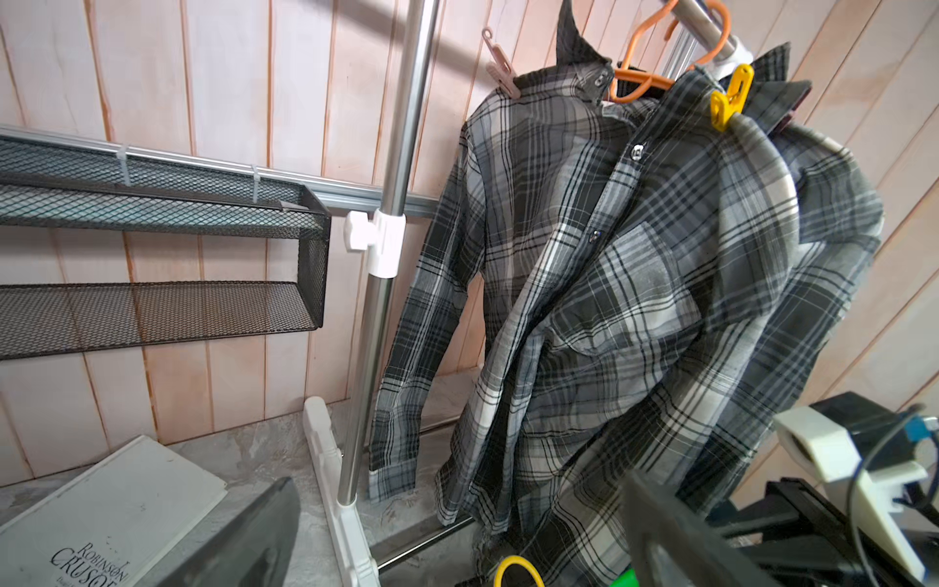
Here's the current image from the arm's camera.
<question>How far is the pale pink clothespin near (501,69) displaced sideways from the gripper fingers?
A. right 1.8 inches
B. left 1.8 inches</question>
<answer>A</answer>
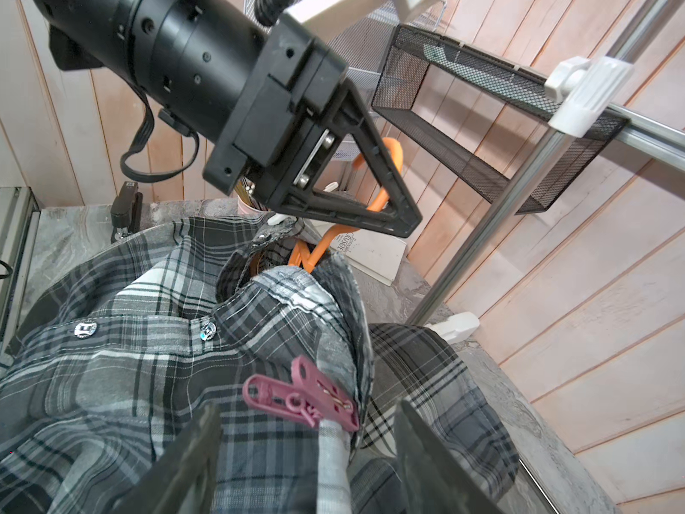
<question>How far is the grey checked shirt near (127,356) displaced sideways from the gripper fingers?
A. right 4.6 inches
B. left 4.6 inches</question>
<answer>B</answer>
